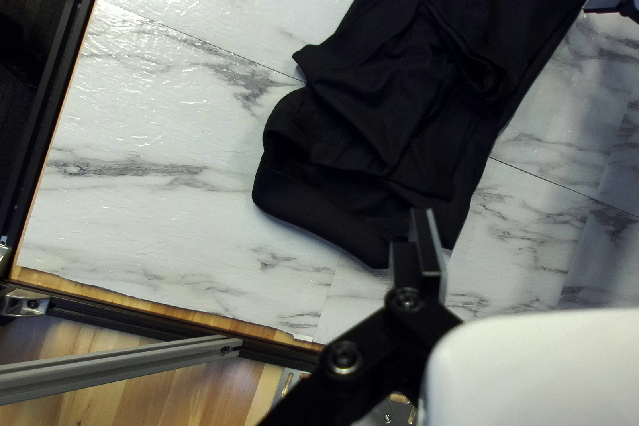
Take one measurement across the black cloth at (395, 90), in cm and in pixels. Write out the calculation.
Real size ≈ 23.5 cm
Edges: (310, 45), (493, 143)
Apparent size = √((493 − 310)² + (143 − 45)²) = 208 px
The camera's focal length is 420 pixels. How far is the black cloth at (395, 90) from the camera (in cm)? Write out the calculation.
Depth = focal length × real size ÷ apparent size = 420 × 23.5 ÷ 208 = 47.5 cm
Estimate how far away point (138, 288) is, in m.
0.435
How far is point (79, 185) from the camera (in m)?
0.410
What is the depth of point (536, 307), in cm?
56.5
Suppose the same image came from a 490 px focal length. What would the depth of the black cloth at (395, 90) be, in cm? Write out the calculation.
Depth = focal length × real size ÷ apparent size = 490 × 23.5 ÷ 208 = 55.4 cm
